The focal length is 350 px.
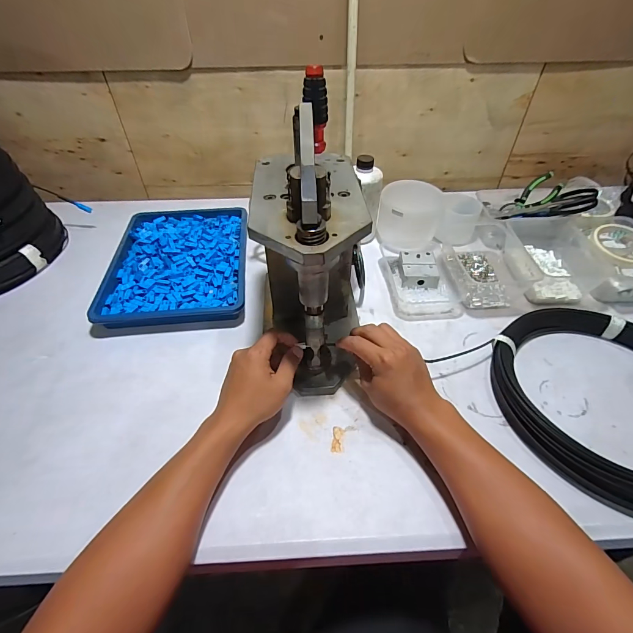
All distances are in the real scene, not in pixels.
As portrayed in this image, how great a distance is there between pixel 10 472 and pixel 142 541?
22.5 centimetres

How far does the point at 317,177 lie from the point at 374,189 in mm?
328

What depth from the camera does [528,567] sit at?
0.952 feet

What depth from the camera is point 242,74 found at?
0.769 m

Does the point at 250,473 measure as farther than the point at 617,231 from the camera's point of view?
No

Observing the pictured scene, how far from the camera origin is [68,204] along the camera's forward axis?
74.0cm

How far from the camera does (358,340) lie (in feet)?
1.403

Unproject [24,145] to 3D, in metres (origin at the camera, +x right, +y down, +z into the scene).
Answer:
(-0.705, -0.413, 0.837)

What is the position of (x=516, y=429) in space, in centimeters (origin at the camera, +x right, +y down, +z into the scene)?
(25.1, 14.1, 43.5)

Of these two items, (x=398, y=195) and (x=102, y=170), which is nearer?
(x=398, y=195)

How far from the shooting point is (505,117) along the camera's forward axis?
86.8 cm

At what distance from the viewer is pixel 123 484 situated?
1.306ft

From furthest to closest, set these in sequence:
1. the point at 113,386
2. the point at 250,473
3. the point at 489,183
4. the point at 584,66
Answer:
the point at 489,183
the point at 584,66
the point at 113,386
the point at 250,473

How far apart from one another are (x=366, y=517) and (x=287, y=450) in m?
0.116

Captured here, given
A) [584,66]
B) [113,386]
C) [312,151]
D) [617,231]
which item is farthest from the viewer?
[584,66]

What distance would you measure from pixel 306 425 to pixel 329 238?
0.788 ft

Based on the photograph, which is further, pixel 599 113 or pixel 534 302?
pixel 599 113

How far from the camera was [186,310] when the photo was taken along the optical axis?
0.576 metres

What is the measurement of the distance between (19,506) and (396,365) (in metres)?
0.444

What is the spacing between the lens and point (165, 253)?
0.663 metres

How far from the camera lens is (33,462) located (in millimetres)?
415

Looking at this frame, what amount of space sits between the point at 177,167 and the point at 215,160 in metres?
0.104

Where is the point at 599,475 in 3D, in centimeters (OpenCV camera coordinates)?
(30.4, 17.0, 37.3)
